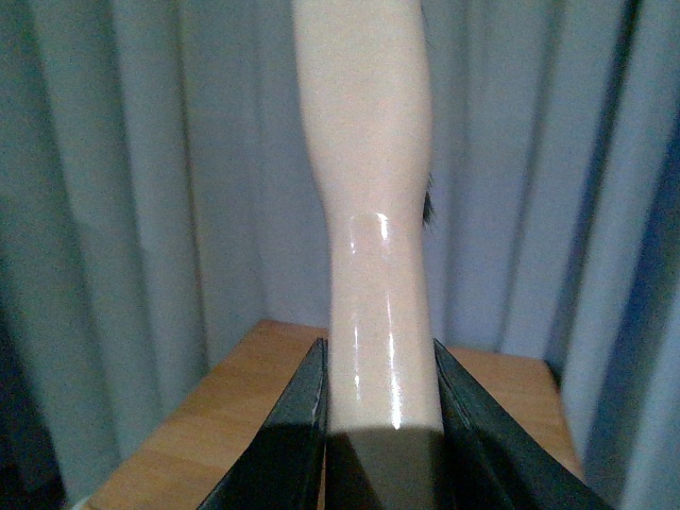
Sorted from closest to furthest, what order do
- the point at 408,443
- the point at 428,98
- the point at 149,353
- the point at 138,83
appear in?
the point at 408,443, the point at 428,98, the point at 138,83, the point at 149,353

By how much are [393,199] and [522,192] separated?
1.795 feet

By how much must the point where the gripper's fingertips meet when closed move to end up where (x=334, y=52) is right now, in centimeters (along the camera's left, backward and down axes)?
(0.9, -0.5, -7.4)

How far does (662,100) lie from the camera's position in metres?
0.458

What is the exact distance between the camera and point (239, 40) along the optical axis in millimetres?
608

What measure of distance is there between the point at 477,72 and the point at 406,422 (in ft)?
1.796

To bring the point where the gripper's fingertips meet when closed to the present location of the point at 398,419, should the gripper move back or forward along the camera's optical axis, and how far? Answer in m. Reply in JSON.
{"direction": "back", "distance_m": 0.023}

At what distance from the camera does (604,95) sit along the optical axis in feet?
1.642

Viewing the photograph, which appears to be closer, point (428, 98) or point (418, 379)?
point (418, 379)

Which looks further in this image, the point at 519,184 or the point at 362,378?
the point at 519,184

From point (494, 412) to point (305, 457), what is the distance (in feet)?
0.110

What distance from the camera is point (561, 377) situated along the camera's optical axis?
605 mm

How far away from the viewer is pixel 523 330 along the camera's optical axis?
63.2 centimetres

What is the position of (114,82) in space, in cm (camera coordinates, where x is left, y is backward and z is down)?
(33.2, -61.7, -26.2)

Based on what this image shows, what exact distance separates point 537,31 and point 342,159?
0.542 m

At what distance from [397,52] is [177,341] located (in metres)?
0.734

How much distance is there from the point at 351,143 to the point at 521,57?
0.529m

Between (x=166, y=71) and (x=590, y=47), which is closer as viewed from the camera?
(x=590, y=47)

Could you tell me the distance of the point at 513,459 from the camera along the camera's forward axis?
0.212 feet

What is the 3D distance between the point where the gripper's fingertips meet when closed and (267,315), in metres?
0.707

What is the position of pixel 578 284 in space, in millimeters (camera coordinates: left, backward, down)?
(-326, -574, 33)

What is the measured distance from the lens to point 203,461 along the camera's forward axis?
504mm

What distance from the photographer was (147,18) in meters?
0.577

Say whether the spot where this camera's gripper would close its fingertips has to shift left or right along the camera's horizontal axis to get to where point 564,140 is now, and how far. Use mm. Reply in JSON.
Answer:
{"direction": "right", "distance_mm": 276}

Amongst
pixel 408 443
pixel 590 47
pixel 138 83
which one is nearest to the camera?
pixel 408 443

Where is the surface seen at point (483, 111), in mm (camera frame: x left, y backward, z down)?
(-188, -550, -195)

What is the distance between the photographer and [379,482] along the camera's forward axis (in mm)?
74
